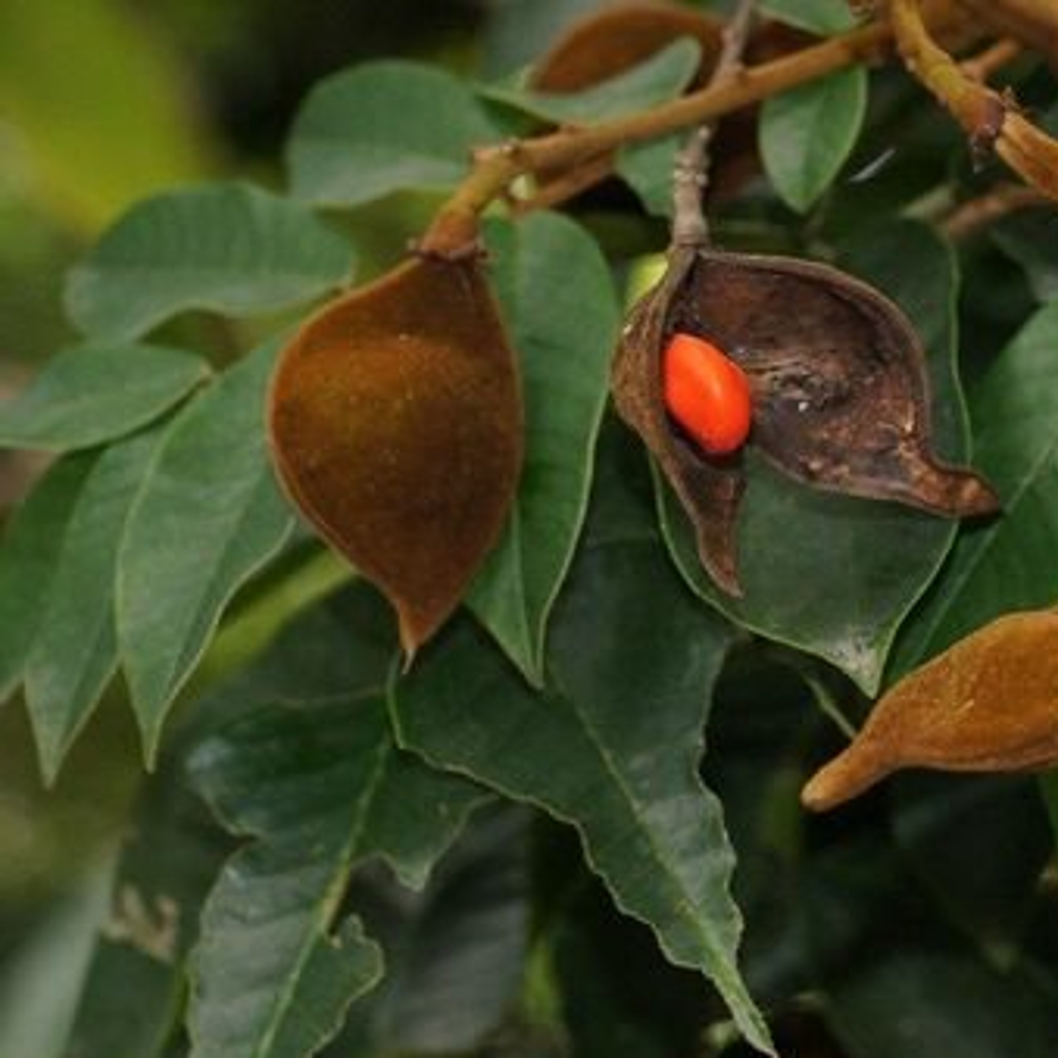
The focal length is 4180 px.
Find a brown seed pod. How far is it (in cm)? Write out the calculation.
Position in the image: (404, 432)
Endpoints: (397, 266), (410, 650)
Size in the image = sqrt((410 - 397)^2 + (650 - 266)^2) = 384 px
Real size ≈ 3.7 cm
Distance from the camera = focal length * real size / size in the image = 4180 * 3.7 / 384 = 40.3 cm
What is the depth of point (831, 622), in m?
0.40
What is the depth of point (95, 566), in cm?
43.3
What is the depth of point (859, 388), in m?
0.40
